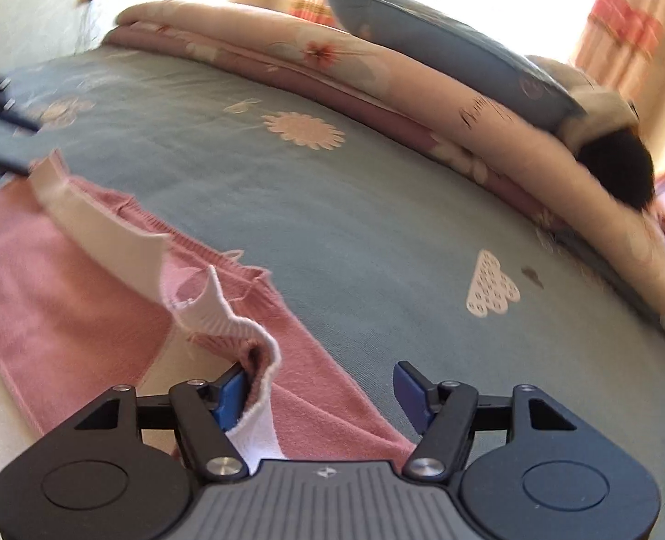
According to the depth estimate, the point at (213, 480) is 0.05 meters from the camera.
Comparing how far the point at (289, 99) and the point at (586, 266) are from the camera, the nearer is the point at (586, 266).
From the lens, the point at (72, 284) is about 0.21 meters away.
